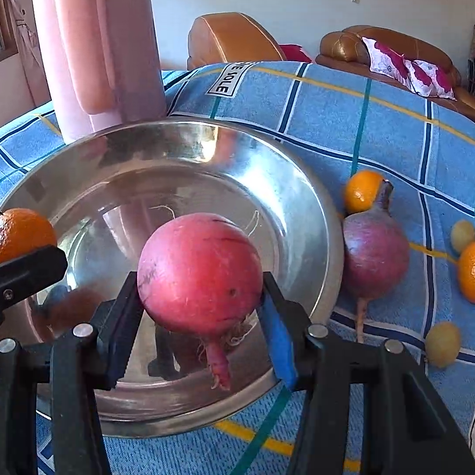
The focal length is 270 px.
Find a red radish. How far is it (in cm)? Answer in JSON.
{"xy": [199, 271], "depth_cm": 8.5}
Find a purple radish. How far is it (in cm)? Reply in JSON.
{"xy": [377, 253], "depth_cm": 11.2}
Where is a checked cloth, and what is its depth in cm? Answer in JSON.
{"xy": [392, 125], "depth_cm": 21.2}
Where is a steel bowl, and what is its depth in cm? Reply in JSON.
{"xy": [300, 188], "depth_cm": 16.2}
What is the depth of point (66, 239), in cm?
18.8
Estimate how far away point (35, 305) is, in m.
0.145
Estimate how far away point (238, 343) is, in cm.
12.2
